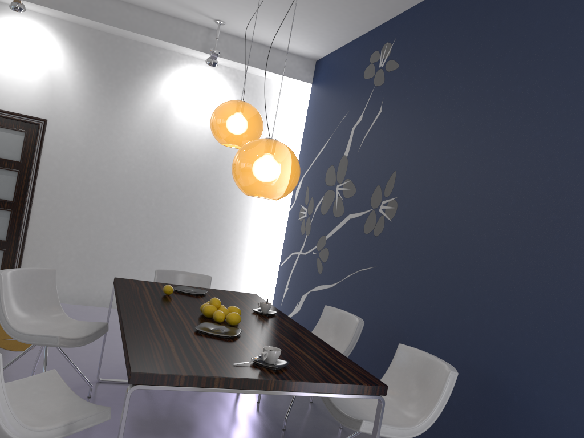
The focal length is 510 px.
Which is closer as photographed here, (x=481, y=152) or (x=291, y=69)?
(x=481, y=152)

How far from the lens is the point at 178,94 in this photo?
6218 millimetres

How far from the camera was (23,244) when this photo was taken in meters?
5.71

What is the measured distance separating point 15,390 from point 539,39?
3.41 m

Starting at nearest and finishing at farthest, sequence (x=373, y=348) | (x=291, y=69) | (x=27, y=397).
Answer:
1. (x=27, y=397)
2. (x=373, y=348)
3. (x=291, y=69)

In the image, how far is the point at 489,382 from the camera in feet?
9.80

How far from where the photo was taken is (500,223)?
10.2ft

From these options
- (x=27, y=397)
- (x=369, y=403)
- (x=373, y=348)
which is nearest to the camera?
(x=27, y=397)

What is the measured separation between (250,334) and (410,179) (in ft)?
6.61

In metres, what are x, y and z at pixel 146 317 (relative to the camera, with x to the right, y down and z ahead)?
(-0.78, 0.53, 2.73)

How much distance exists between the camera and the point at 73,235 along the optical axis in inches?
232

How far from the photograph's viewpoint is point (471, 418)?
3.07 metres

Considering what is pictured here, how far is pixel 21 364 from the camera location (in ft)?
12.6

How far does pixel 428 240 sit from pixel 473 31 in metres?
1.56

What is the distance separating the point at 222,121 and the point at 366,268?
1985 mm

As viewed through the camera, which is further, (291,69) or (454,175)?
(291,69)

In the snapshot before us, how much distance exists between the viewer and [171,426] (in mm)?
3238

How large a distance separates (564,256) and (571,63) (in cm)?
109

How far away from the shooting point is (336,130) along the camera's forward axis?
5586 mm

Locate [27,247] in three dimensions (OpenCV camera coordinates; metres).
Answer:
(-3.00, 0.33, 5.74)

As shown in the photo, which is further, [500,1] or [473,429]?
[500,1]

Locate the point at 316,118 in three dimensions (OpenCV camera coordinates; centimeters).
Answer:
(30, -123, 619)

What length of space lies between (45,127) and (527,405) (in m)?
5.43
